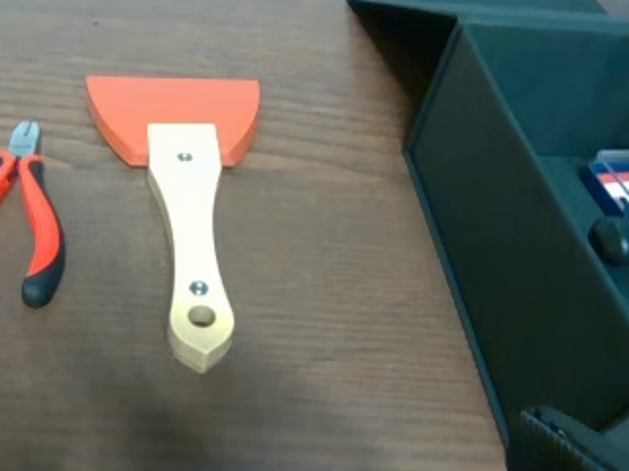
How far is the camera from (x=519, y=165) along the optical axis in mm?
249

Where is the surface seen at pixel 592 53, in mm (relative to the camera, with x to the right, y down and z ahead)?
(128, -86, 324)

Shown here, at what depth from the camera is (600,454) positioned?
0.278 feet

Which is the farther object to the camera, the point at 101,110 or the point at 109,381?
the point at 101,110

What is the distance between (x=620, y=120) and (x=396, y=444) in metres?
0.219

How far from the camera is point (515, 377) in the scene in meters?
0.250

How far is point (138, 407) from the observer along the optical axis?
0.227 metres

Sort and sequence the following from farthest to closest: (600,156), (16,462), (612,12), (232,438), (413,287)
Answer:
(612,12) → (600,156) → (413,287) → (232,438) → (16,462)

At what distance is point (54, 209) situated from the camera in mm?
271

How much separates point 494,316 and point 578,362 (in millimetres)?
50

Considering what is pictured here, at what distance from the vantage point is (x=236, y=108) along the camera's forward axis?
0.332m

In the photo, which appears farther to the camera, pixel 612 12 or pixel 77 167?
pixel 612 12

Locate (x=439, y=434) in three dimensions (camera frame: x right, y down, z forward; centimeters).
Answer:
(4.5, 7.4, 25.1)

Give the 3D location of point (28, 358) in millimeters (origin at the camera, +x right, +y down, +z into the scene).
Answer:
(-108, 47, 228)

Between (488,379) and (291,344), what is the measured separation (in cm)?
7.8

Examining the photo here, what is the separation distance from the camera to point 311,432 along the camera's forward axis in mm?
238

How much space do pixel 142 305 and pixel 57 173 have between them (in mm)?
87

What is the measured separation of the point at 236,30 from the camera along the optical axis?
1.328 ft

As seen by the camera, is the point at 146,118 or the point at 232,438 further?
the point at 146,118

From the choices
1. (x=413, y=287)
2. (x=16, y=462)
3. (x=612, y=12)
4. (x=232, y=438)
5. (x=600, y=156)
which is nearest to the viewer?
(x=16, y=462)

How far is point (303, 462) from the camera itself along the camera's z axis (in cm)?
23.0

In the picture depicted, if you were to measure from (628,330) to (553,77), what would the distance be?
17.1 cm

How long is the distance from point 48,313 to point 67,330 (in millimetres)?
12
